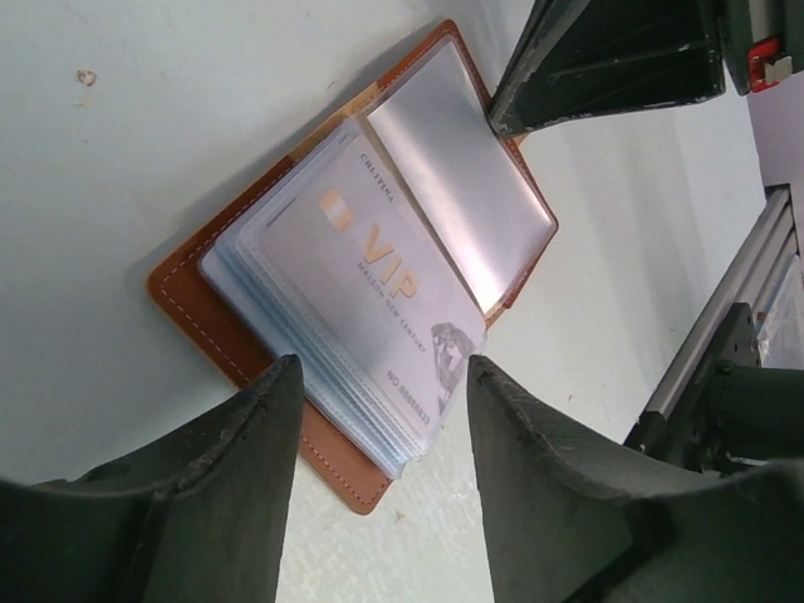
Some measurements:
Moving sideways at a steady speed, the card holder at <189, 300> would exit the picture quickest by heading which way, right or left?
A: left
B: right
A
Would the card holder at <189, 300> be on the left or right hand side of a person facing the camera head-on?
A: left
B: right
B
